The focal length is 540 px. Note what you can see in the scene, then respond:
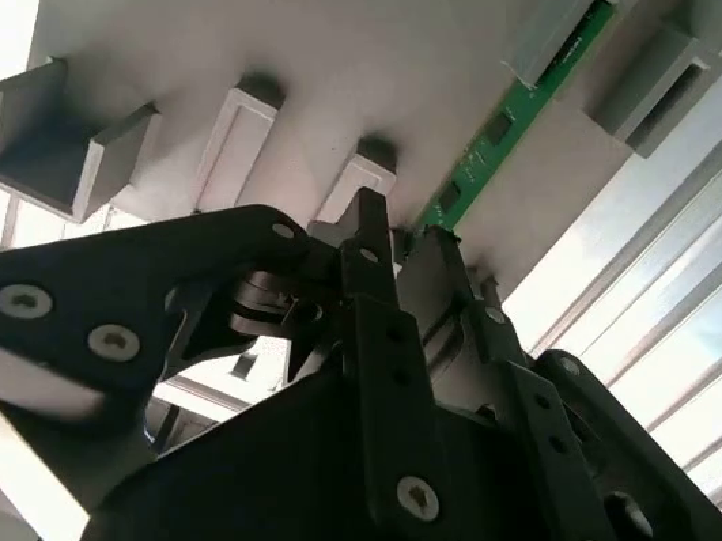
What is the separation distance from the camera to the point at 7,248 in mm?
245

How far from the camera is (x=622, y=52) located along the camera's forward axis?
17.6 cm

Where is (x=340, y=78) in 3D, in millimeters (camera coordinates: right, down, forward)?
(-7, -67, 187)

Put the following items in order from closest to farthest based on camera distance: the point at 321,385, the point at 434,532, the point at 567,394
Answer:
the point at 434,532
the point at 321,385
the point at 567,394

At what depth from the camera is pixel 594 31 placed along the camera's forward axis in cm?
15.2

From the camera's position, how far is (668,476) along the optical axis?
96 mm

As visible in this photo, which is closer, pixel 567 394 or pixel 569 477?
pixel 569 477

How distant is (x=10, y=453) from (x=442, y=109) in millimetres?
164

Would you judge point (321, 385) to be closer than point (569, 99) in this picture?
Yes

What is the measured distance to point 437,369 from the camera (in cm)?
12.5

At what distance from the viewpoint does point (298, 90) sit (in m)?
0.190

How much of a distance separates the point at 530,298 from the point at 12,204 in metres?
0.231

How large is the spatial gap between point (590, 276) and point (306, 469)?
0.643ft

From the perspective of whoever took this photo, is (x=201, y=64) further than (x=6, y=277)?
Yes

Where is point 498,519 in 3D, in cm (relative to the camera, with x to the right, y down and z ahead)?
(1.9, 3.5, 7.5)

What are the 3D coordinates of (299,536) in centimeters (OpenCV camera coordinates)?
(-0.7, 3.1, 6.2)

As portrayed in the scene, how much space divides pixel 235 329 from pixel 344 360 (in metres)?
0.028

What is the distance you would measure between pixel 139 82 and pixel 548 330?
201mm

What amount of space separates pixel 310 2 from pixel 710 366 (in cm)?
24.1

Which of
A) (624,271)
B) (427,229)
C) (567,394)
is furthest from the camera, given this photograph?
(624,271)

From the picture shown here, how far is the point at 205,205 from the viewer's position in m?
0.207

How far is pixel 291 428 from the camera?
75 mm

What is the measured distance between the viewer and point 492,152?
0.181 meters
